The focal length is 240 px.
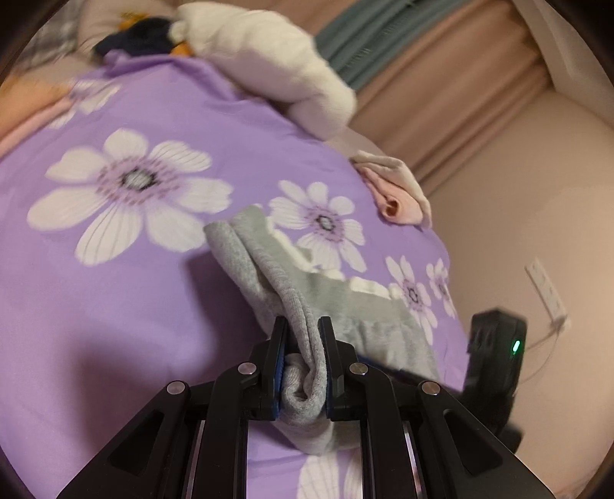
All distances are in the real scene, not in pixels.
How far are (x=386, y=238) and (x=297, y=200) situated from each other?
0.928ft

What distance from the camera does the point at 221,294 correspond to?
214 mm

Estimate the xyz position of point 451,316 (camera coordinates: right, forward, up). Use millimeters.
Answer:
(486, 677, -178)

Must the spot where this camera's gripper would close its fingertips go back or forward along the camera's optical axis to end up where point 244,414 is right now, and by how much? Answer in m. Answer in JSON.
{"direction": "back", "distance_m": 0.070}

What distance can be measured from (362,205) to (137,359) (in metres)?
0.57

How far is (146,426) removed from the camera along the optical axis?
4.5 centimetres

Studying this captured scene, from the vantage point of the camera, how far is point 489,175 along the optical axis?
1138 millimetres

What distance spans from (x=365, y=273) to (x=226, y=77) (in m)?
0.52

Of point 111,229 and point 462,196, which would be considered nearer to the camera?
point 111,229

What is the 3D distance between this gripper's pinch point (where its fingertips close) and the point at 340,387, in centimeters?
5.9

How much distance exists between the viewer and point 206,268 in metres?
0.22

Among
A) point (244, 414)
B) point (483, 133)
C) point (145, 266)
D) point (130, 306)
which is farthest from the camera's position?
point (483, 133)

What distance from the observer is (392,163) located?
1.964 ft

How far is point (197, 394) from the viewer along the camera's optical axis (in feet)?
0.22

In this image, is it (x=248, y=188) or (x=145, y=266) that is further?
(x=248, y=188)

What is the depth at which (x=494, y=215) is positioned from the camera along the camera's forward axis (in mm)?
1066

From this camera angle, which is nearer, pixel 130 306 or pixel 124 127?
pixel 130 306

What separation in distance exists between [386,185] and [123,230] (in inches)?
24.51

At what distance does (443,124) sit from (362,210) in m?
1.19

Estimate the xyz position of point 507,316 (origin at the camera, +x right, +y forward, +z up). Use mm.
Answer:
(142, 119, -37)

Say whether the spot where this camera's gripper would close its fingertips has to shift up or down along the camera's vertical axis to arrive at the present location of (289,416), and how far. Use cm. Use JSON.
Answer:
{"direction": "down", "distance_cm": 2.4}

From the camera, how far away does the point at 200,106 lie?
370 mm

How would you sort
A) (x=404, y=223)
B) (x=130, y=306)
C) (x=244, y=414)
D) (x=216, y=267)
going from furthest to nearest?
(x=404, y=223), (x=216, y=267), (x=130, y=306), (x=244, y=414)

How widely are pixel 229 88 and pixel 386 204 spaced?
0.49m

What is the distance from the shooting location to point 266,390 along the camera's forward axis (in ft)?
0.24

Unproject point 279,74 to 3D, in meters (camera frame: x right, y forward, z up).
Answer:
(-0.056, 0.373, 0.392)

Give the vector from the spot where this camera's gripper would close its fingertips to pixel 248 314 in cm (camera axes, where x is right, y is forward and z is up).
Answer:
(-5.5, 8.9, -1.4)
